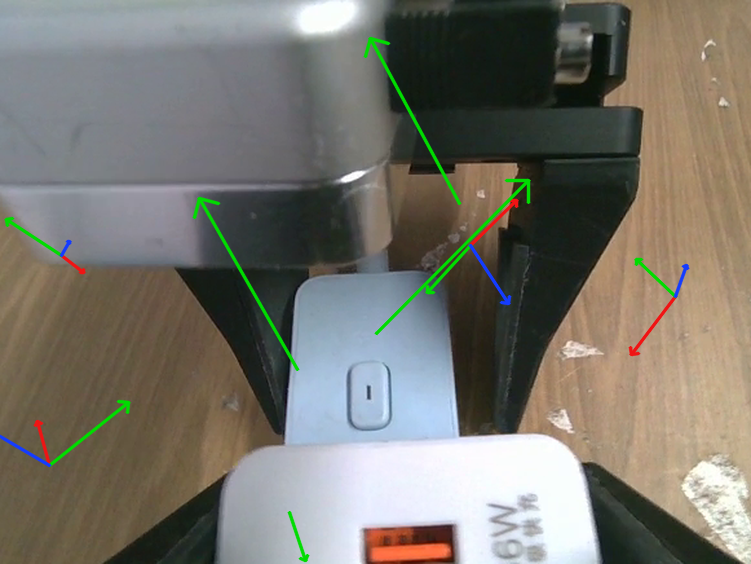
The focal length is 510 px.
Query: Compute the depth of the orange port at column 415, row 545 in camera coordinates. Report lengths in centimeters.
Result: 7 centimeters.
